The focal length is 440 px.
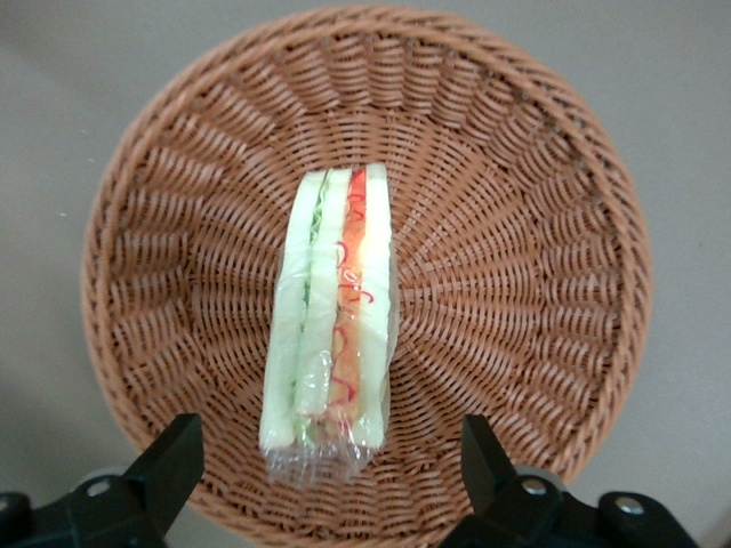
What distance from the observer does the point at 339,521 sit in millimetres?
256

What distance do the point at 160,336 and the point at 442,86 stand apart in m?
0.21

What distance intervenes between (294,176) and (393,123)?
0.07m

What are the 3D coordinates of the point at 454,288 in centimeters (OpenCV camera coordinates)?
(5.2, 0.5, 27.1)

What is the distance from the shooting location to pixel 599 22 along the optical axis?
267 millimetres

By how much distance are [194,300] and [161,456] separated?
6.41 inches

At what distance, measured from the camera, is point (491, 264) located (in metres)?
0.27

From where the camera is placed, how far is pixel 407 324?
0.908ft

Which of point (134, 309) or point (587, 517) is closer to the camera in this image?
point (587, 517)

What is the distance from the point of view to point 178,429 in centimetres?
13.3

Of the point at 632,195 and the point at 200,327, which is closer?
the point at 632,195

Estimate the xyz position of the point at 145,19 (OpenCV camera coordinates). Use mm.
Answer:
(-132, -154, 261)

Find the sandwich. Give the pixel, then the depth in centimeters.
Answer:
(330, 319), 17.6 centimeters

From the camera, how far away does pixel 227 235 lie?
269 mm

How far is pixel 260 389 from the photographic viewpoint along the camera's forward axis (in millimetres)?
280

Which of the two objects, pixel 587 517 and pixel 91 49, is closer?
pixel 587 517

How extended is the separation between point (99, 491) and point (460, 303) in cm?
21.0

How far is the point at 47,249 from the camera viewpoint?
0.28 m

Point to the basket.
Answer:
(513, 228)
